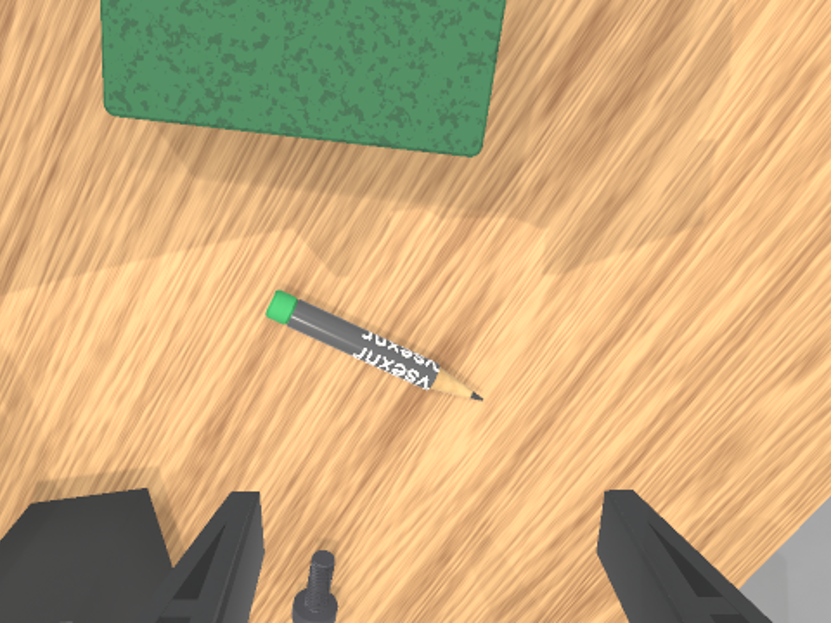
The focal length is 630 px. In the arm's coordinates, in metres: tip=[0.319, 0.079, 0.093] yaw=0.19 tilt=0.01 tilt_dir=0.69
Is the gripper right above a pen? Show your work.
Pen: pixel (364, 345)
Going straight down, the gripper lands at: (402, 313)
Error right in the image ≈ -0.014 m
Error up in the image ≈ -0.009 m
Image right, in the arm's axes = (cos(yaw), sin(yaw)) = (cos(0.19), sin(0.19)) = (0.982, 0.189)
Image up, in the arm's axes = (-sin(yaw), cos(yaw)) = (-0.189, 0.982)
Move = error right × image right + error up × image up = -0.014 × (0.982, 0.189) + (-0.009) × (-0.189, 0.982) = (-0.012, -0.011) m
Target = tip + move = (0.319, 0.079) + (-0.012, -0.011) = (0.307, 0.068) m
Distance to move = √((-0.012)² + (-0.011)²) = 0.016 m
Lined up (within 0.02 m)? 0.016 < 0.02, so yes
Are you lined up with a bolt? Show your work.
Bolt: pixel (317, 596)
Going straight down, the gripper lands at: (402, 313)
Error right in the image ≈ -0.034 m
Error up in the image ≈ -0.118 m
Image right, in the arm's axes = (cos(yaw), sin(yaw)) = (cos(0.19), sin(0.19)) = (0.982, 0.189)
Image up, in the arm's axes = (-sin(yaw), cos(yaw)) = (-0.189, 0.982)
Move = error right × image right + error up × image up = -0.034 × (0.982, 0.189) + (-0.118) × (-0.189, 0.982) = (-0.011, -0.122) m
Target = tip + move = (0.319, 0.079) + (-0.011, -0.122) = (0.308, -0.043) m
Distance to move = √((-0.011)² + (-0.122)²) = 0.122 m
Lined up (within 0.02 m)? 0.122 ≥ 0.02, so no
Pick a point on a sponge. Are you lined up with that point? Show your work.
Sponge: pixel (309, 68)
Going straight down, the gripper lands at: (402, 313)
Error right in the image ≈ -0.028 m
Error up in the image ≈ 0.084 m
Image right, in the arm's axes = (cos(yaw), sin(yaw)) = (cos(0.19), sin(0.19)) = (0.982, 0.189)
Image up, in the arm's axes = (-sin(yaw), cos(yaw)) = (-0.189, 0.982)
Move = error right × image right + error up × image up = -0.028 × (0.982, 0.189) + 0.084 × (-0.189, 0.982) = (-0.043, 0.077) m
Target = tip + move = (0.319, 0.079) + (-0.043, 0.077) = (0.276, 0.156) m
Distance to move = √((-0.043)² + 0.077²) = 0.088 m
Lined up (within 0.02 m)? 0.088 ≥ 0.02, so no
